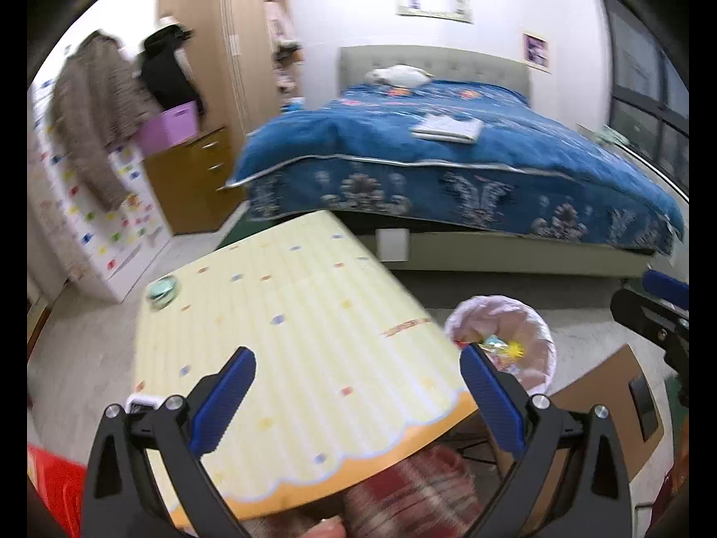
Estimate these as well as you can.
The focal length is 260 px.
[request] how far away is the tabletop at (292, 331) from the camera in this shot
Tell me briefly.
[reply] Close to 0.327 meters.
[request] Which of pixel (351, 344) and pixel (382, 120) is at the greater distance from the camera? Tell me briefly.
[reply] Looks like pixel (382, 120).
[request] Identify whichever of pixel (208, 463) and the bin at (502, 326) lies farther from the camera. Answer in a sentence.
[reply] The more distant is the bin at (502, 326).
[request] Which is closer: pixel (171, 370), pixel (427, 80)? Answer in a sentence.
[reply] Pixel (171, 370) is nearer the lens.
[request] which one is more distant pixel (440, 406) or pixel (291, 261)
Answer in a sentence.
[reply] Pixel (291, 261) is more distant.
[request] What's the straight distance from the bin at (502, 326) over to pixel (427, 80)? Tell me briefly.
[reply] ~2.006 meters
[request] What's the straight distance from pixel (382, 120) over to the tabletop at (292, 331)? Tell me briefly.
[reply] 0.599 meters or so.
